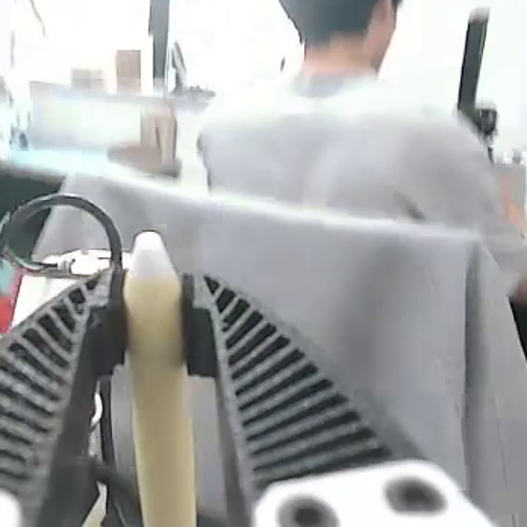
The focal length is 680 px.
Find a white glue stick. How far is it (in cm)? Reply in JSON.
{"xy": [158, 358], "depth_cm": 13.3}
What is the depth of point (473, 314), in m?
0.61
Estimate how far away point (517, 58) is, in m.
2.20
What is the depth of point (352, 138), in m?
0.89
